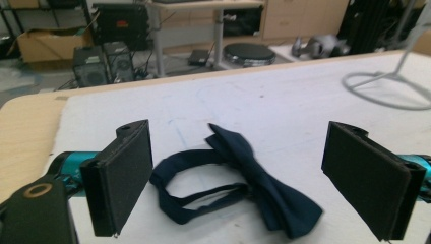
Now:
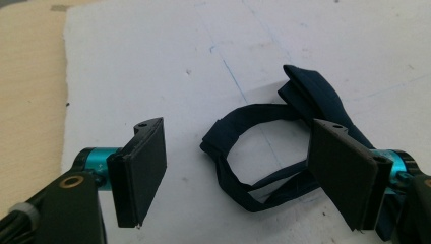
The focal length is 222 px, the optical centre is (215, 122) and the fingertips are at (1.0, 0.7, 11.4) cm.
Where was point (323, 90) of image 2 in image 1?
[238, 141]
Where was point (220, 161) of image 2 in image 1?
[160, 186]
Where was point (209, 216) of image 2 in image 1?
[146, 228]
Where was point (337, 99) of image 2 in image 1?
[249, 148]
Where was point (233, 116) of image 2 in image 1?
[174, 157]
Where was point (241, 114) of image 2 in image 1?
[181, 156]
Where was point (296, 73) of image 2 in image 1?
[217, 129]
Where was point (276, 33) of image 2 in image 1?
[218, 113]
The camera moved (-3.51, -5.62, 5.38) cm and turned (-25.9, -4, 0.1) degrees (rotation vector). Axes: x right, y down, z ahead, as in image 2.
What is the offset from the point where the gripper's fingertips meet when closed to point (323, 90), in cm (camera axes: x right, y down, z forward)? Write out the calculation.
Match in image 1: (238, 141)
Lens distortion: small
Corrected for the turn = (238, 141) rotated by (25.9, 4, -0.1) degrees = (256, 36)
Shift in x = 256 - 323 = -67 px
Pixels from centre = 256 - 215 = 41 px
Depth = (focal length * move right - pixels from centre * move ahead) / shift = (222 * (-3.51) - 41 * 5.38) / (-67) = (-779.22 - 220.58) / (-67) = -999.8 / (-67) = 14.9 cm
Right of the camera = (x - centre x) * depth / focal length = (323 - 215) * 14.9 / 222 = 7.2 cm
Down from the camera = (y - centre y) * depth / focal length = (90 - 122) * 14.9 / 222 = -2.1 cm
Offset = (right, down, depth) - fingertips = (7.2, -2.1, 14.9) - (1.0, 0.7, 11.4) = (6.2, -2.8, 3.5) cm
Between the fingers? no
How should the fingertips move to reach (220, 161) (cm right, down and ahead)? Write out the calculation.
Match in image 1: (160, 186)
Lens distortion: small
Corrected for the turn = (160, 186) rotated by (25.9, 4, -0.1) degrees = (178, 83)
Shift in y = 83 - 161 = -78 px
Pixels from centre = 83 - 122 = -39 px
Depth = (focal length * move down - pixels from centre * move ahead) / shift = (222 * (-5.62) - (-39) * 5.38) / (-78) = (-1247.64 - (-209.82)) / (-78) = -1037.82 / (-78) = 13.3 cm
Right of the camera = (x - centre x) * depth / focal length = (220 - 215) * 13.3 / 222 = 0.3 cm
Down from the camera = (y - centre y) * depth / focal length = (161 - 122) * 13.3 / 222 = 2.3 cm
Offset = (right, down, depth) - fingertips = (0.3, 2.3, 13.3) - (1.0, 0.7, 11.4) = (-0.7, 1.6, 1.9) cm
Between the fingers? no
